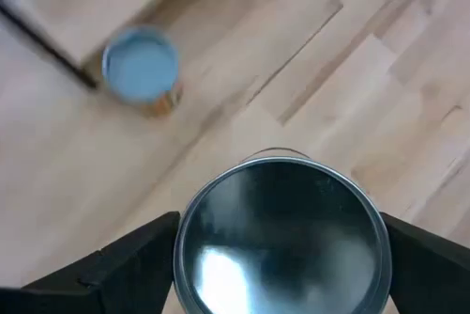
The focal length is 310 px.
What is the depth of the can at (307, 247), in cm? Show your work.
True size ≈ 6.6 cm
Edges: (174, 247), (390, 247)
Size in the image = 390 - 174 = 216 px
Distance from the camera = focal length · true size / size in the image = 310 · 6.6 / 216 = 9.5 cm
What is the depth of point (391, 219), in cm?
9.7
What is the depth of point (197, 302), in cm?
9.5
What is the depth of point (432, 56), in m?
0.363
